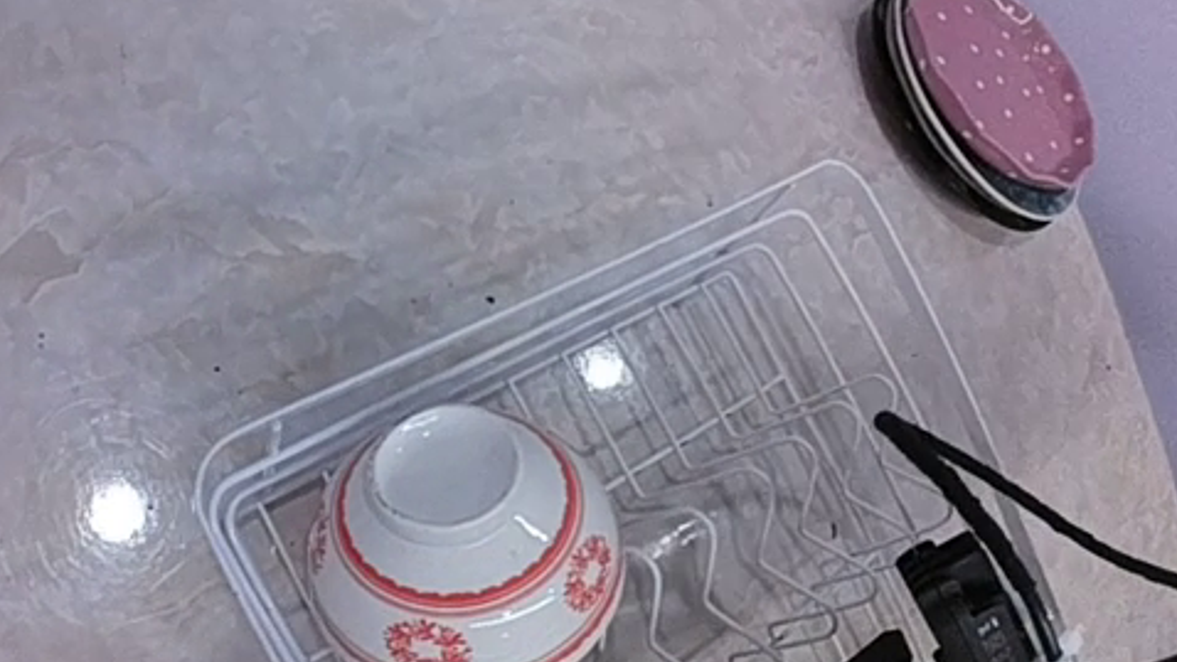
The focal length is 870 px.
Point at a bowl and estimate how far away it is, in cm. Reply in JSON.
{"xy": [461, 547], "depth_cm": 25.3}
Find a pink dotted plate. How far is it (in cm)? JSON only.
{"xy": [1003, 82], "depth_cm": 55.1}
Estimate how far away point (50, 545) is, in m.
0.30
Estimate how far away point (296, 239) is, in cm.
38.2
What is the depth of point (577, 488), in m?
0.28
